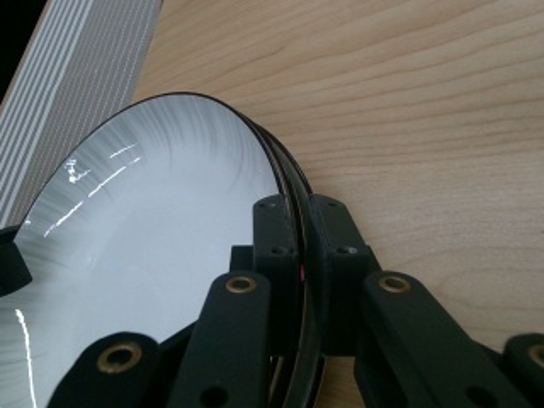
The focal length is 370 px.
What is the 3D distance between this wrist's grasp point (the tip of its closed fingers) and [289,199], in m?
0.011

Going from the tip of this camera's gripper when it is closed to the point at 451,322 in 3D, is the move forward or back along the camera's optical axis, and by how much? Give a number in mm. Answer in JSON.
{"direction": "back", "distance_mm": 50}

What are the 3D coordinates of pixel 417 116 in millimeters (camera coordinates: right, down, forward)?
(58, -35, 148)

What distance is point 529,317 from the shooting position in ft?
0.351

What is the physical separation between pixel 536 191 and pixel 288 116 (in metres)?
0.111

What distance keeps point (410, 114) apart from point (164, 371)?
0.133m

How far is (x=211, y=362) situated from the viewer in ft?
0.174

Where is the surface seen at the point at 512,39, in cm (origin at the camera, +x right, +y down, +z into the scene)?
(8.9, -6.1, 13.8)

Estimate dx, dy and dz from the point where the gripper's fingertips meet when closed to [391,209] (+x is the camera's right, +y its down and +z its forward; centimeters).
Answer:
(3.9, -0.6, 2.9)

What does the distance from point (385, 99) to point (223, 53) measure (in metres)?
0.125

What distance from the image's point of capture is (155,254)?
191 millimetres

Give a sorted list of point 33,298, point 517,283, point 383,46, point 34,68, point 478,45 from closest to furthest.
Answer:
1. point 517,283
2. point 478,45
3. point 383,46
4. point 33,298
5. point 34,68

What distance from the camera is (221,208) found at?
17.1 cm

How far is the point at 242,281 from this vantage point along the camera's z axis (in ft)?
0.245

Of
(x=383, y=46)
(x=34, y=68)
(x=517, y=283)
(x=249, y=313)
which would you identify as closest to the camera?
(x=249, y=313)

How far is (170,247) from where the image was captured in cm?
18.6

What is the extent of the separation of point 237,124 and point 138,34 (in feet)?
0.723

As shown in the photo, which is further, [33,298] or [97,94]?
[97,94]

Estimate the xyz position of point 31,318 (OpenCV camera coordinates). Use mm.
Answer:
(-132, 63, 199)

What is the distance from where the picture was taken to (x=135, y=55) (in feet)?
1.021

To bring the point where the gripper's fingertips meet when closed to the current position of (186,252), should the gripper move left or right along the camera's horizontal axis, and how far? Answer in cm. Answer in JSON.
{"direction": "left", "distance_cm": 4.9}

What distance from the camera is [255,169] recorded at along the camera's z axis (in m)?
0.160

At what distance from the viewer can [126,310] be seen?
19.2 cm

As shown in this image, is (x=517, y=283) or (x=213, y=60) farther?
(x=213, y=60)

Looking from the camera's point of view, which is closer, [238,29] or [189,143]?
[189,143]

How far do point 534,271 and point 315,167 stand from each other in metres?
0.090

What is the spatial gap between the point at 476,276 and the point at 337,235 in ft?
0.205
